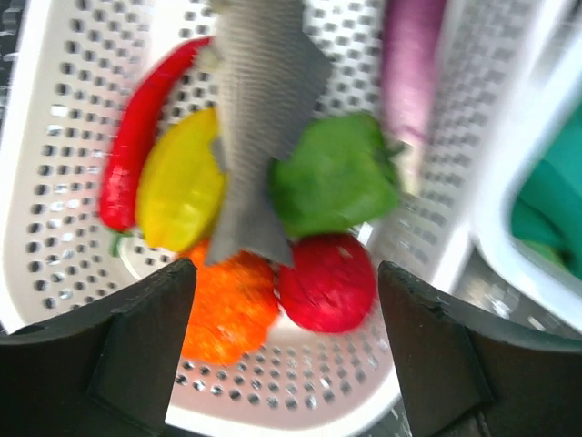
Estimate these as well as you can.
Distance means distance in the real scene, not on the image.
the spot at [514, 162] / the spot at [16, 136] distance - 24.3 cm.
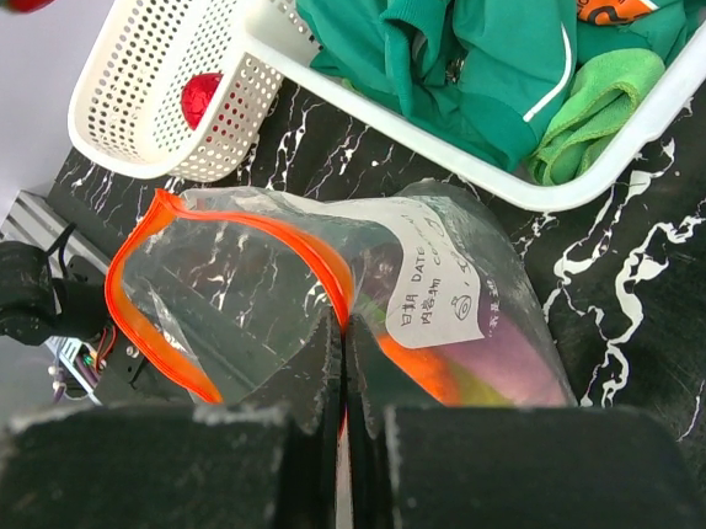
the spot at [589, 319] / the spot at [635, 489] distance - 32.9 cm.
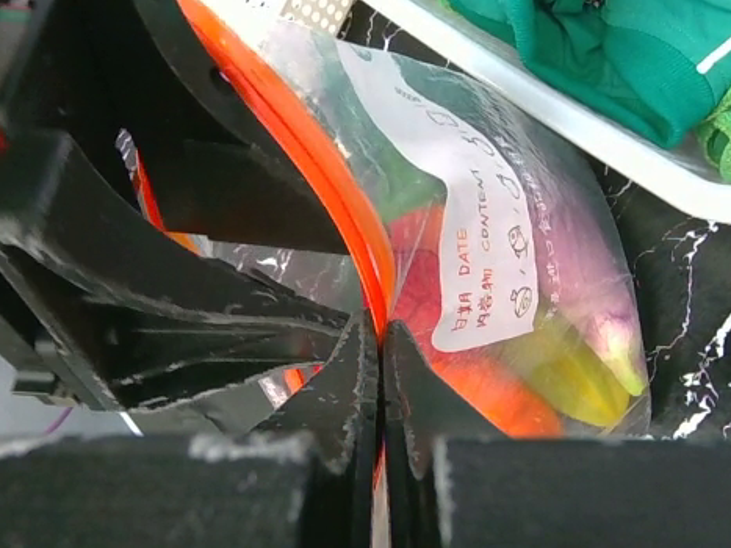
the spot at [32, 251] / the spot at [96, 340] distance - 4.8 cm.
